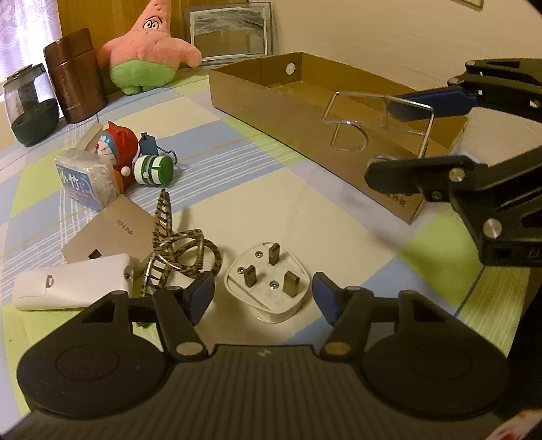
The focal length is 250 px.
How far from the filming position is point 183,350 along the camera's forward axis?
0.058 meters

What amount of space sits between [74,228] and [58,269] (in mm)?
70

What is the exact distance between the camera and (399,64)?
34.3 centimetres

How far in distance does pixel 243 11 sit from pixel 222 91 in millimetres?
352

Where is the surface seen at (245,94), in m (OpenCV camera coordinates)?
(-0.023, -0.151, 0.291)

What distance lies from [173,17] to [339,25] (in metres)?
0.394

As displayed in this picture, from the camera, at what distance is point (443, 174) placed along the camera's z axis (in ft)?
0.279

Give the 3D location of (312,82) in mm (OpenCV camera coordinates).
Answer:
(96, -262, 443)

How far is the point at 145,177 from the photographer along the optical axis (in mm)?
228

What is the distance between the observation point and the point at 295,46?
511mm

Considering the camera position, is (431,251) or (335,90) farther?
(335,90)

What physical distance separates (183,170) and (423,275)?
0.257m

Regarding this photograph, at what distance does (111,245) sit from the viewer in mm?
185

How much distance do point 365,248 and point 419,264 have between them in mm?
51

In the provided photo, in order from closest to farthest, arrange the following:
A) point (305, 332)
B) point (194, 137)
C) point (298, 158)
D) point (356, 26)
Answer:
point (305, 332) < point (298, 158) < point (194, 137) < point (356, 26)

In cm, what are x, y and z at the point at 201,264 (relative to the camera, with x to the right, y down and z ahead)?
(-4.2, 3.3, 16.4)

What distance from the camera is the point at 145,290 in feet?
0.531

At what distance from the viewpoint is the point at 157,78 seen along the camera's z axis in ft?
1.423

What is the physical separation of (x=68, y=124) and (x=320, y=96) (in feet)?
1.692

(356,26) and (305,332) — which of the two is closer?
(305,332)

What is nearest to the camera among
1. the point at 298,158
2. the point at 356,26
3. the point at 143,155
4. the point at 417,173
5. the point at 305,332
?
the point at 417,173

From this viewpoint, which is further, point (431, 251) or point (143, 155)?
point (143, 155)

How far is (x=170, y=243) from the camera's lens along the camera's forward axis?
6.56 inches
